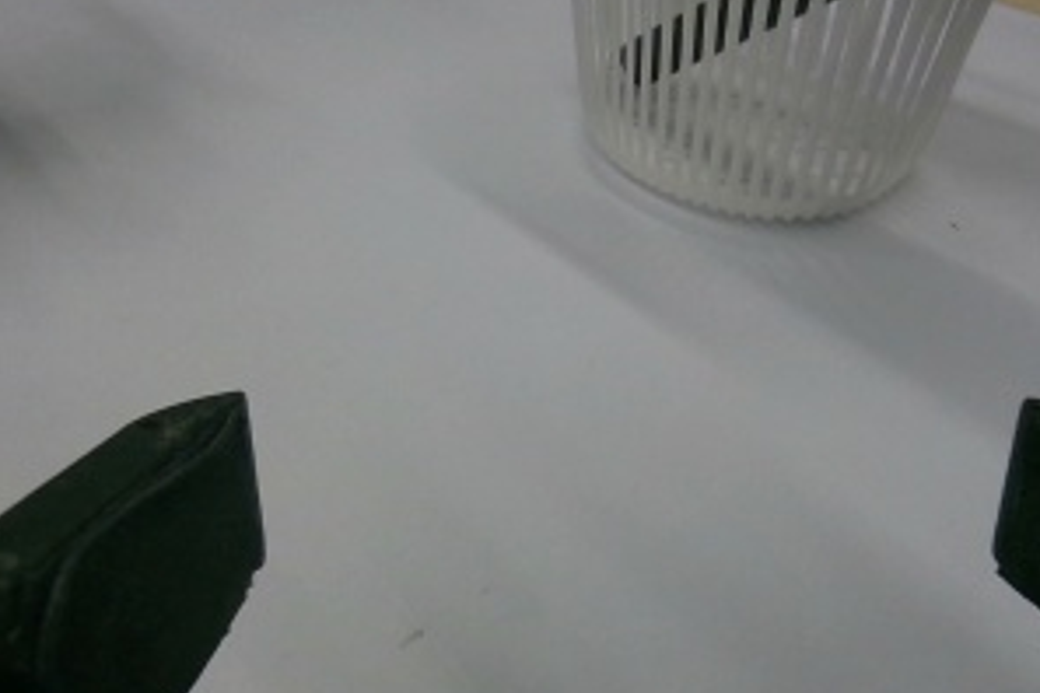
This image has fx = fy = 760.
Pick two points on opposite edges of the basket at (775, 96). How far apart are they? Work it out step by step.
Real size ≈ 12.3 cm
Edge pixels: (579, 87), (950, 87)
Size in the image = 950 - 579 = 371 px
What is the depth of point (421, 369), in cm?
22.6
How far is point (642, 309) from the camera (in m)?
0.239
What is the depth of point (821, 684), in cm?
16.4
